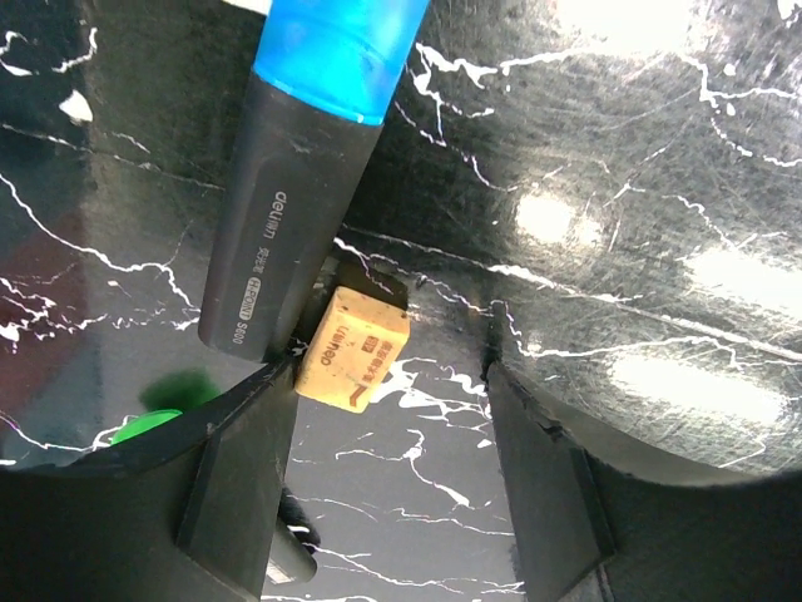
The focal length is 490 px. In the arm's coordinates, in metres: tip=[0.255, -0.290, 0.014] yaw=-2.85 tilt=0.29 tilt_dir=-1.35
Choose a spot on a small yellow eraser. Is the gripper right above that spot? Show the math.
Small yellow eraser: at (351, 348)
Spot straight below the gripper: (396, 363)
Error right in the picture ≈ -0.013 m
Error up in the picture ≈ 0.017 m
Picture right, in the arm's axes = (cos(yaw), sin(yaw)) = (cos(-2.85), sin(-2.85)) = (-0.958, -0.287)
Picture up, in the arm's axes = (-sin(yaw), cos(yaw)) = (0.287, -0.958)
Move = error right × picture right + error up × picture up = -0.013 × (-0.958, -0.287) + 0.017 × (0.287, -0.958) = (0.017, -0.013) m
New position = tip + move = (0.255, -0.290) + (0.017, -0.013) = (0.272, -0.303) m
Distance to move = √(0.017² + (-0.013)²) = 0.021 m
Lined up (within 0.02 m)? 0.021 ≥ 0.02, so no
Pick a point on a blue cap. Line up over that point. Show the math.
Blue cap: at (341, 57)
Spot straight below the gripper: (396, 363)
Error right in the picture ≈ -0.011 m
Error up in the picture ≈ 0.087 m
Picture right, in the arm's axes = (cos(yaw), sin(yaw)) = (cos(-2.85), sin(-2.85)) = (-0.958, -0.287)
Picture up, in the arm's axes = (-sin(yaw), cos(yaw)) = (0.287, -0.958)
Move = error right × picture right + error up × picture up = -0.011 × (-0.958, -0.287) + 0.087 × (0.287, -0.958) = (0.036, -0.080) m
New position = tip + move = (0.255, -0.290) + (0.036, -0.080) = (0.291, -0.370) m
Distance to move = √(0.036² + (-0.080)²) = 0.088 m
Already lined up (within 0.02 m)? 0.088 ≥ 0.02, so no
